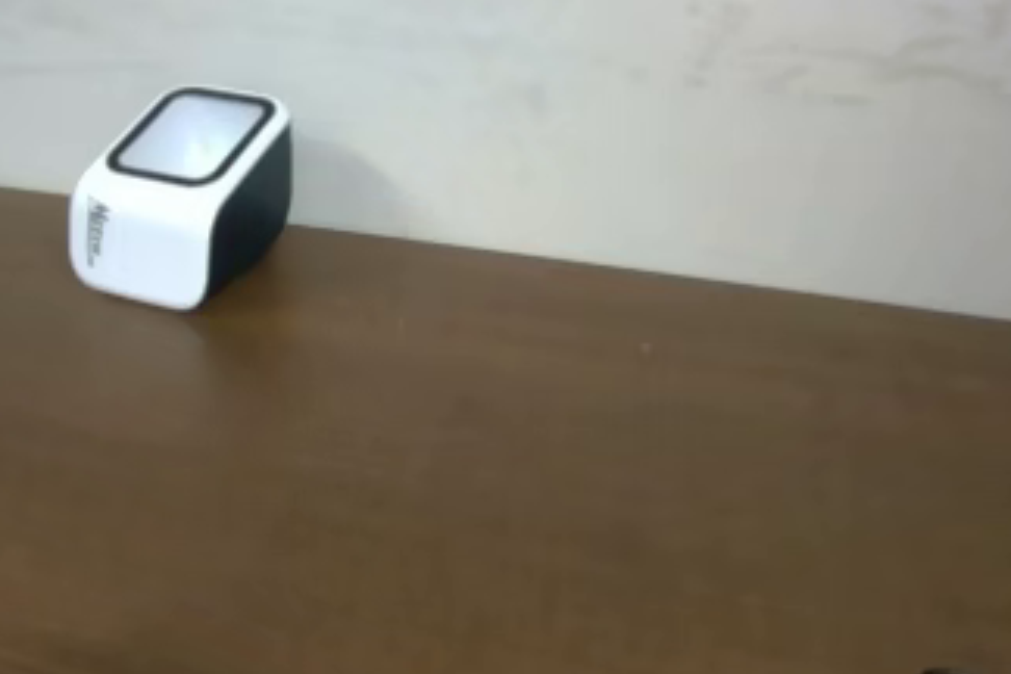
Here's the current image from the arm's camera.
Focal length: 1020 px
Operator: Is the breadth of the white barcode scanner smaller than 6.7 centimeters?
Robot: nope
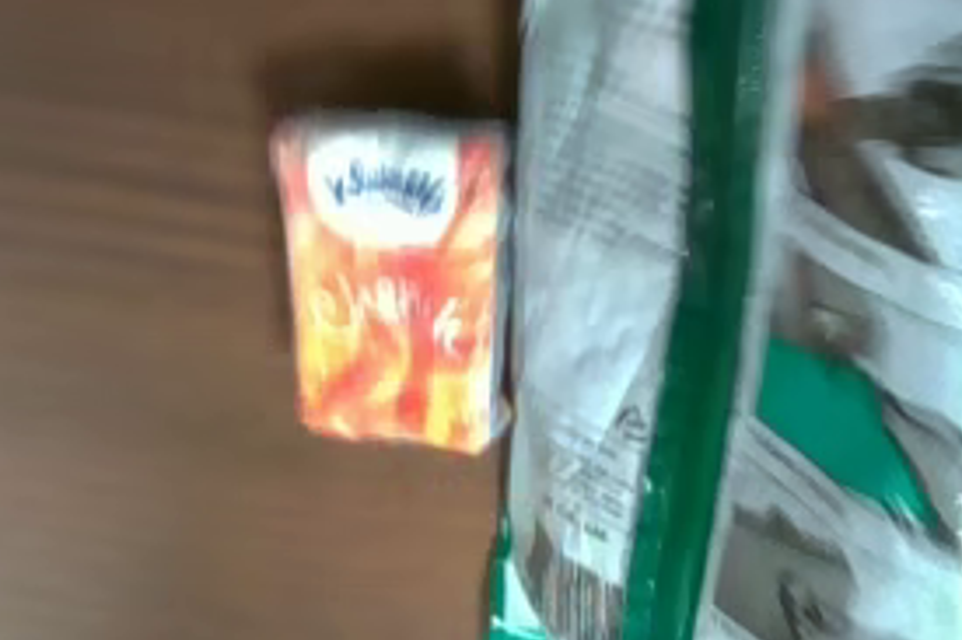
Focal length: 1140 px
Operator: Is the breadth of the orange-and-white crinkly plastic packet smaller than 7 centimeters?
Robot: yep
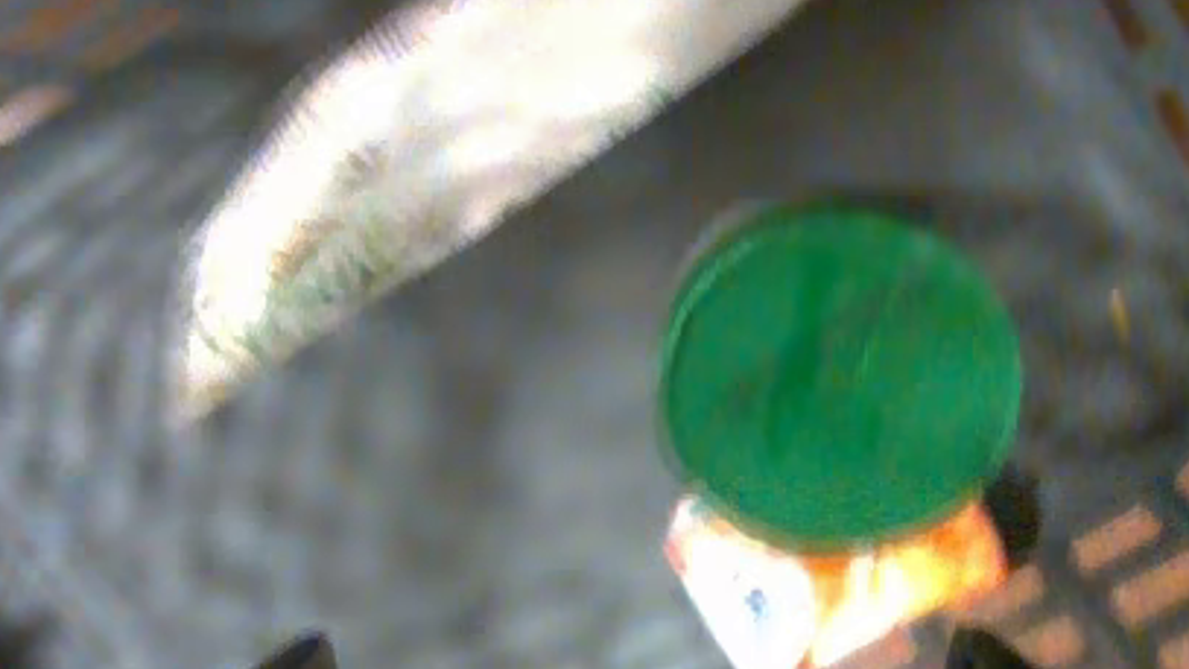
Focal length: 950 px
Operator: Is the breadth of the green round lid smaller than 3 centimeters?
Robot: nope
